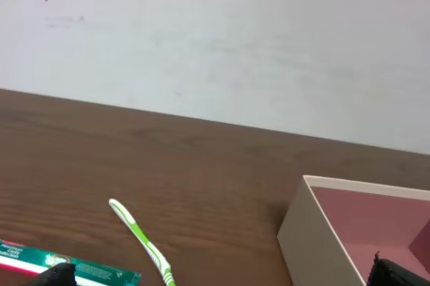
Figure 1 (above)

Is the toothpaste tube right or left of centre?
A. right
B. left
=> B.
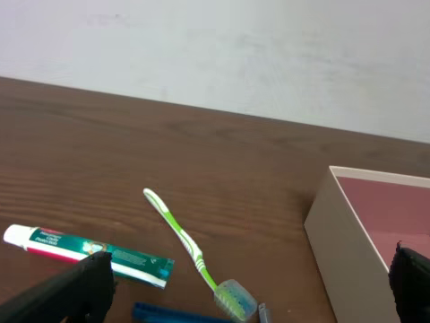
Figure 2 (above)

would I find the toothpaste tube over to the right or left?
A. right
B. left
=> B.
